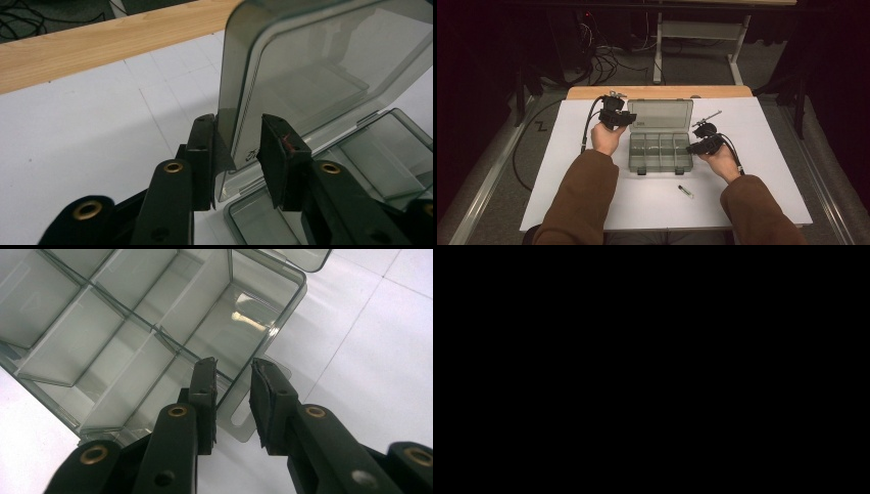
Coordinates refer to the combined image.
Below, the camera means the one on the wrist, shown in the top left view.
The point at column 88, row 191 is how far from the camera, in centimetres?
Roughly 20.0 cm.
At what distance from the camera does the point at column 116, row 195 appear, in centimetres?
Roughly 19.9 cm.
I want to know how far the point at column 88, row 191 is from the point at column 116, row 195. Report lengths in centimetres.
Roughly 2.7 cm.
